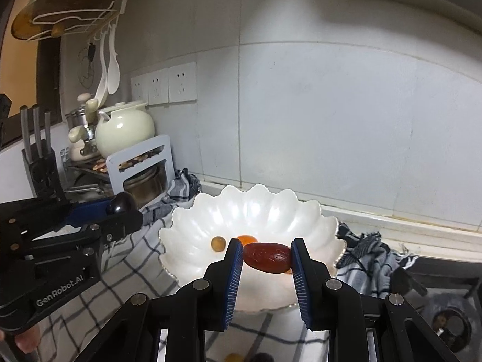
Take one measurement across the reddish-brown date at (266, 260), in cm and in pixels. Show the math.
Physical size ≈ 1.8 cm
Opposite edges: (266, 272), (267, 242)
Size in the image = √((267 - 266)² + (272 - 242)²) = 30 px
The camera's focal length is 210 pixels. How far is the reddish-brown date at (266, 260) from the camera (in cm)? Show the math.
Distance from the camera = focal length · physical size / size in the image = 210 · 1.8 / 30 = 12.6 cm
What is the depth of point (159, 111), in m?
0.481
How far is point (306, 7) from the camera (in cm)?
27.1
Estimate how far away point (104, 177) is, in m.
0.352
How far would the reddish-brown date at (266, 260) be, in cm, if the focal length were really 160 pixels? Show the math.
Distance from the camera = focal length · physical size / size in the image = 160 · 1.8 / 30 = 9.6 cm
